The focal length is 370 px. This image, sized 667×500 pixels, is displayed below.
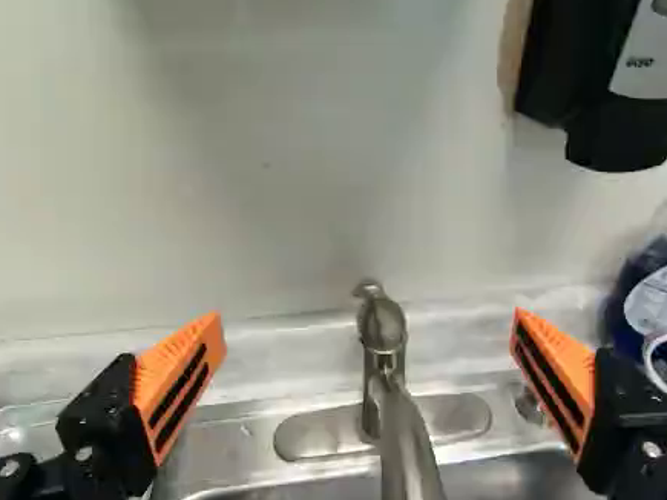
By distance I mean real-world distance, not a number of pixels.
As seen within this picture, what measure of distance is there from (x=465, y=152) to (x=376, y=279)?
0.185 meters

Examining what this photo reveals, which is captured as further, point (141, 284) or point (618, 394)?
point (141, 284)

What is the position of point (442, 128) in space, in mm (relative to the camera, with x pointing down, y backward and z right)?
(-120, -350, 107)

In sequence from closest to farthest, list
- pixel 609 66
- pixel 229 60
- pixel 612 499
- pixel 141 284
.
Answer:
pixel 612 499, pixel 609 66, pixel 229 60, pixel 141 284

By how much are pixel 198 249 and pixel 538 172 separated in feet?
1.265

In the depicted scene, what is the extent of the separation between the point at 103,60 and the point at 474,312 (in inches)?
18.48

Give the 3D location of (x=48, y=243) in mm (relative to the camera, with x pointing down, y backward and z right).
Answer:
(-8, -409, -299)

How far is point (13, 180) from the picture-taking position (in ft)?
1.204

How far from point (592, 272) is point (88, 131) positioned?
0.602 metres

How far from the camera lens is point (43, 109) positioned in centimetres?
33.0

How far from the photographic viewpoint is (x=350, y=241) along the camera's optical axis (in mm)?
423

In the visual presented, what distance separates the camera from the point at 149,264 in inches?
16.94

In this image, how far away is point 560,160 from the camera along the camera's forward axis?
375 mm

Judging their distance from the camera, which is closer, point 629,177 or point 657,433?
point 657,433

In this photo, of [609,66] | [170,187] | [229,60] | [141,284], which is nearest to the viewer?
[609,66]

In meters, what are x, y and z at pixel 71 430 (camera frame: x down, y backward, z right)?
(0.051, -0.111, -0.074)

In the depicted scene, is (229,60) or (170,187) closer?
(229,60)

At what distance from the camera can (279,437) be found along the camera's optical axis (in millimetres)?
447

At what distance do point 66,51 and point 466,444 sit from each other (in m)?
0.545

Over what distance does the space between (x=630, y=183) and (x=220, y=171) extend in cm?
45.8

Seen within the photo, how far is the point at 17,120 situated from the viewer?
0.335 meters

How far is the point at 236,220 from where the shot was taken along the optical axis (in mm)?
401

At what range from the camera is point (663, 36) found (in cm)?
22.0
